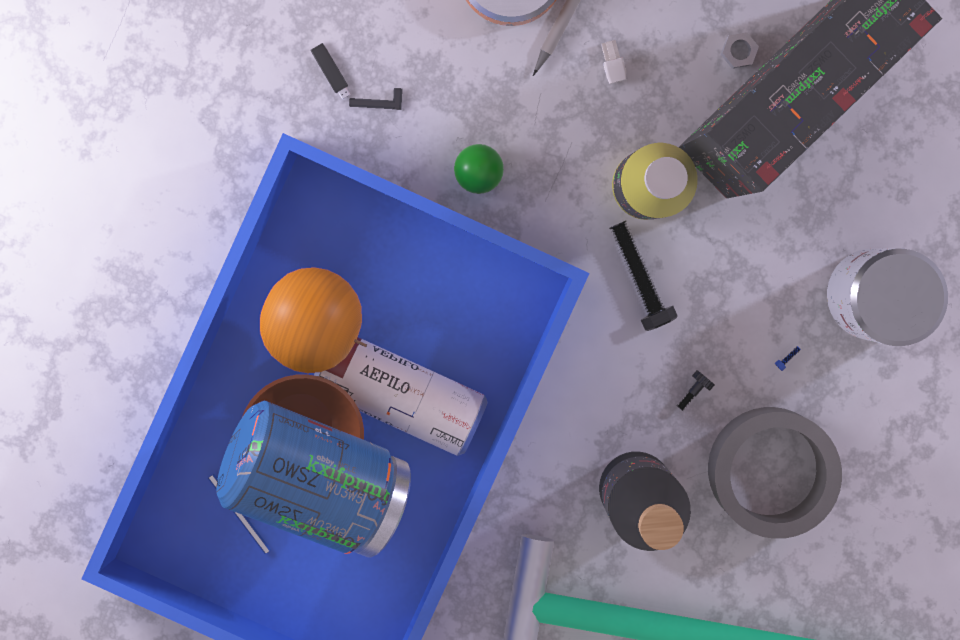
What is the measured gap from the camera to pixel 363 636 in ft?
5.274

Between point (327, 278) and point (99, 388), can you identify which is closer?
point (327, 278)

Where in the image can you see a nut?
(749, 44)

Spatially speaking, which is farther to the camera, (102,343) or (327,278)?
(102,343)

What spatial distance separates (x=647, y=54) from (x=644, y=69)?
1.2cm

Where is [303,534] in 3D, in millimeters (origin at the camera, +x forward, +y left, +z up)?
(1483, 132, -161)

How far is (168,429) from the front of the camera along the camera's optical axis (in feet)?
5.141

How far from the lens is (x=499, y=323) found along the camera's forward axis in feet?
5.242

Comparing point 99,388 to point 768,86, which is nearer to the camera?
point 768,86

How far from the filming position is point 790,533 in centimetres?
155.9

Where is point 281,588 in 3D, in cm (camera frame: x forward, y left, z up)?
(160.6, 16.1, -21.8)

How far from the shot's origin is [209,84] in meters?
1.594

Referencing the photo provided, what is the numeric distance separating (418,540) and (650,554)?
0.189 metres

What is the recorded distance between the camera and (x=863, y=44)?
54.52 inches

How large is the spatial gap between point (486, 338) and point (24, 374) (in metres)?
0.376

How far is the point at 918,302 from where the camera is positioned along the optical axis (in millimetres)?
1490

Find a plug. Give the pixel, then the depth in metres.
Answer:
[613, 63], 1.582 metres

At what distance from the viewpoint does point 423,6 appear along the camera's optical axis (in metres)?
1.591

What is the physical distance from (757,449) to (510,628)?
24.7 cm
